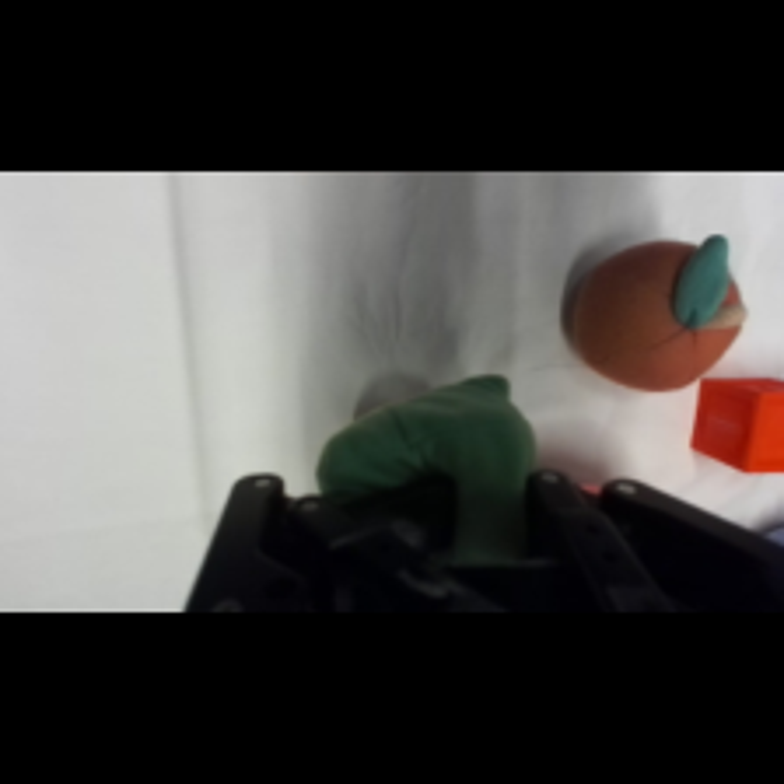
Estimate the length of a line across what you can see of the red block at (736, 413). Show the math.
True size ~ 6.1 cm
Endpoints: (736, 379), (736, 467)
Apparent size = 467 - 379 = 88 px
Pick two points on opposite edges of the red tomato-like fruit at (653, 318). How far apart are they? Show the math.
True size ~ 9.1 cm
Endpoints: (598, 267), (708, 369)
Apparent size = sqrt((708 - 598)**2 + (369 - 267)**2) = 150 px
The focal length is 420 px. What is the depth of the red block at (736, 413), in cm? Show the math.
Depth = focal length * true size / apparent size = 420 * 6.1 / 88 = 29.1 cm
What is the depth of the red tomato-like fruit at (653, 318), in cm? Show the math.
Depth = focal length * true size / apparent size = 420 * 9.1 / 150 = 25.5 cm
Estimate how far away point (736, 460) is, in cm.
29.4
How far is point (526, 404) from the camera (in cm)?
32.3
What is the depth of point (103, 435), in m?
0.318
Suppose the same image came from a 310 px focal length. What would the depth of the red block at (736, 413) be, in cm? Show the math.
Depth = focal length * true size / apparent size = 310 * 6.1 / 88 = 21.5 cm
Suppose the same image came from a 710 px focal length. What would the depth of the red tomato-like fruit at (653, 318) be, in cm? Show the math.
Depth = focal length * true size / apparent size = 710 * 9.1 / 150 = 43.1 cm
